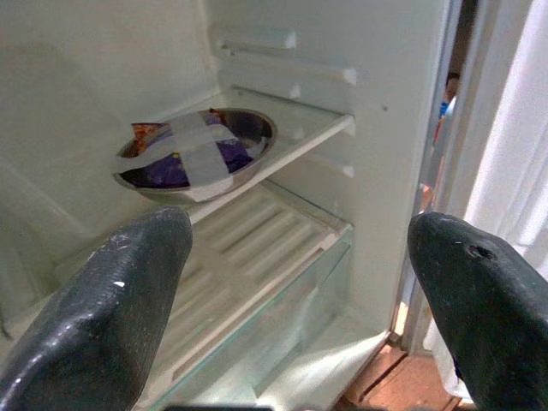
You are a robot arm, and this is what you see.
- more remote of pixel x=457, y=24 and pixel x=155, y=317: Pixel x=457, y=24.
- Euclidean pixel x=155, y=317–pixel x=457, y=24: 12.8 inches.
- depth reading for pixel x=319, y=164: 19.5 inches.
- extra camera distance pixel x=340, y=379 compared to pixel x=529, y=121: 12.7 inches.
- measured depth of pixel x=545, y=166: 9.9 inches.
- estimated 3D distance, pixel x=319, y=164 to pixel x=545, y=166: 11.1 inches.
- pixel x=417, y=371 camera distance: 25.1 inches.
